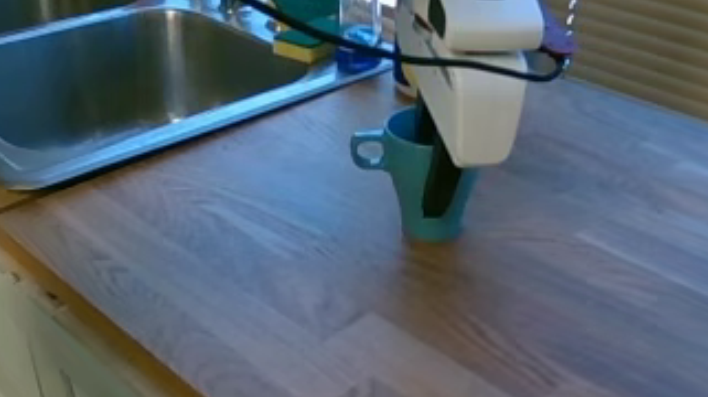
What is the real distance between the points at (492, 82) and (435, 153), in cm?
11.0
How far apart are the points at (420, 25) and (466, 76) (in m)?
0.081
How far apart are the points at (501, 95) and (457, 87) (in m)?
0.029
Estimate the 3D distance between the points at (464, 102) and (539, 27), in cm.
6.5
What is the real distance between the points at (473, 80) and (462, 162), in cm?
5.7
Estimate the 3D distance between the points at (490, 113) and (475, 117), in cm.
1.0
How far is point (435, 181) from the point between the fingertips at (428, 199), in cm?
5.3
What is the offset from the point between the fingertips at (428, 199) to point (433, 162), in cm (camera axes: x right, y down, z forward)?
0.0, -2.6, -5.8
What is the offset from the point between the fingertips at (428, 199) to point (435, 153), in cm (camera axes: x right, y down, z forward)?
0.1, -3.2, -6.5
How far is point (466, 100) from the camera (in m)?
0.543
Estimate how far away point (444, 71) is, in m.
0.595
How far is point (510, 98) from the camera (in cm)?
54.8
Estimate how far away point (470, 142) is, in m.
0.558
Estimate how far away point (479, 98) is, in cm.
54.4
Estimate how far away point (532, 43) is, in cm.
53.8
